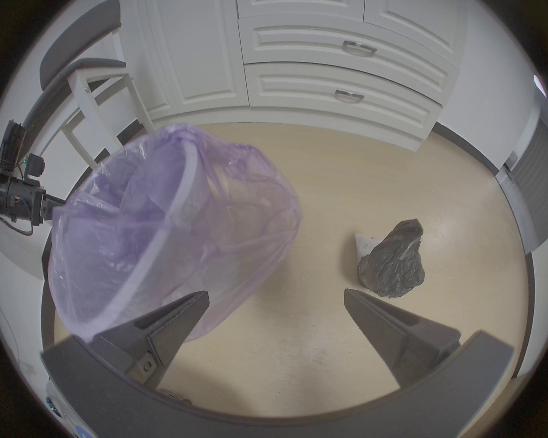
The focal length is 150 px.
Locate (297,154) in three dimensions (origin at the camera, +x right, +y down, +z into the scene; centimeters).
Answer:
(7.9, -21.8, 47.3)

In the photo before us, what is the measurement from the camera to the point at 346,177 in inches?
16.23

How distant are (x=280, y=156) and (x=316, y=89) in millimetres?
306

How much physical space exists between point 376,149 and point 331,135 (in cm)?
19.8

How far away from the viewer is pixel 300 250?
30.8 cm

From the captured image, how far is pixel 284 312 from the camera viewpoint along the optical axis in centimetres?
24.8

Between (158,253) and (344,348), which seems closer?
(158,253)

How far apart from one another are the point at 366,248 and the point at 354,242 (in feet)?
0.167

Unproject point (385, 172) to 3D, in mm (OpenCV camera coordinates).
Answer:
(383, -162, 424)

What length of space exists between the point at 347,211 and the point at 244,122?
61.8 centimetres

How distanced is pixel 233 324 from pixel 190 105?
0.888 metres

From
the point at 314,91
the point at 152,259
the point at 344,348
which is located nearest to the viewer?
the point at 152,259

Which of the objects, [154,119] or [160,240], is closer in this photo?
[160,240]

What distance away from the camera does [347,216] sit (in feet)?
1.128

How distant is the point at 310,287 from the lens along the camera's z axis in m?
0.269

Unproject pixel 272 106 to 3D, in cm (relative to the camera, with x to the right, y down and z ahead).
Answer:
(-0.7, -47.4, 52.8)

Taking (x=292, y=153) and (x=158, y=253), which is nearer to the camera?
(x=158, y=253)

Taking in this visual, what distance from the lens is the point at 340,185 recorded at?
0.397 meters

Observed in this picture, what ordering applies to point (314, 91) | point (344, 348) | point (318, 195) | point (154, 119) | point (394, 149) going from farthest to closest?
point (154, 119), point (394, 149), point (314, 91), point (318, 195), point (344, 348)

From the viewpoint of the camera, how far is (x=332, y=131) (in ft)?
1.837

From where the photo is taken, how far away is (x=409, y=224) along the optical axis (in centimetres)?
15.6

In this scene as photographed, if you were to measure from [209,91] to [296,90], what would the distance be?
1.251 feet

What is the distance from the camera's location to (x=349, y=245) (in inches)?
12.10
